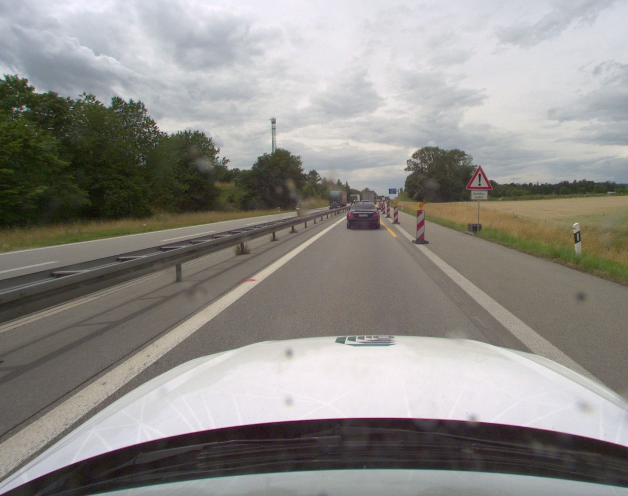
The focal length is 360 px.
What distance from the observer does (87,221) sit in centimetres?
4395

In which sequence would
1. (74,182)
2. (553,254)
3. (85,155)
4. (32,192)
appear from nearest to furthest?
1. (553,254)
2. (32,192)
3. (74,182)
4. (85,155)

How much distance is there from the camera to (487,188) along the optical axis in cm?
1452

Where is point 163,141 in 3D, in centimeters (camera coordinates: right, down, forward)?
(-2061, -1481, 5186)

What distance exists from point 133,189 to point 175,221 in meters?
5.97

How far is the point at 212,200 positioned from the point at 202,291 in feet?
212

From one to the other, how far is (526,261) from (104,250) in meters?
15.3

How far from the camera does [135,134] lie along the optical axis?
2016 inches

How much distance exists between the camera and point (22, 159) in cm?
3583

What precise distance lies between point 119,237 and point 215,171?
45.4 metres

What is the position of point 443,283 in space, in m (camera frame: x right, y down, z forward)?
(2.37, 0.64, 6.43)

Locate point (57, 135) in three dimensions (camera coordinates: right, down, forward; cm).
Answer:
(-2825, -1265, 4317)

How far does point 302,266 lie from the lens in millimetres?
8647

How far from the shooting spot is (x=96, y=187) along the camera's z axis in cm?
4166

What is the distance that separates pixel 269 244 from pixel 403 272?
786cm

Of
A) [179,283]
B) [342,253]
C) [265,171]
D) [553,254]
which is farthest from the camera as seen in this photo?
[265,171]

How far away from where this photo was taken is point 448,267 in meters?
7.94

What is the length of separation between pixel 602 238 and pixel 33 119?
5355cm

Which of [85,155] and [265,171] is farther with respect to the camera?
[265,171]

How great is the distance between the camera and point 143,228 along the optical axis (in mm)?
29893

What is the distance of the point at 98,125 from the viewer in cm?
4573

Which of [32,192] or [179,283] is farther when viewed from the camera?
[32,192]

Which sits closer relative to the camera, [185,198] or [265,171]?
[185,198]
